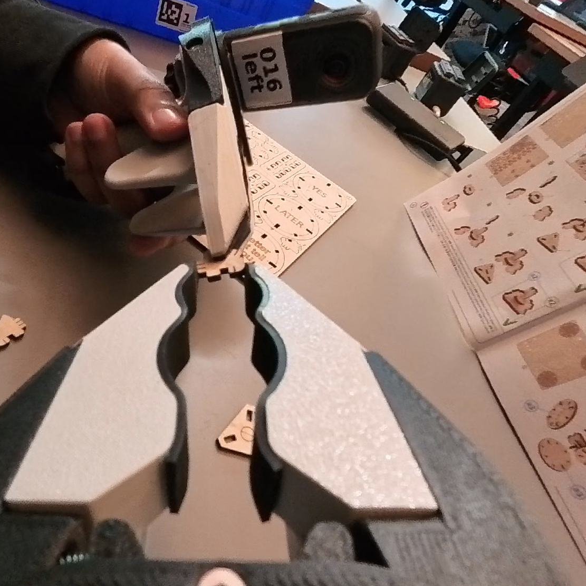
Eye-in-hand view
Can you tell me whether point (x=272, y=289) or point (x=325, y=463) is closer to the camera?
point (x=325, y=463)

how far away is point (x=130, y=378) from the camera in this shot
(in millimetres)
roughly 81 millimetres

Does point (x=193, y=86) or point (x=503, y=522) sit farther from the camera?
point (x=193, y=86)

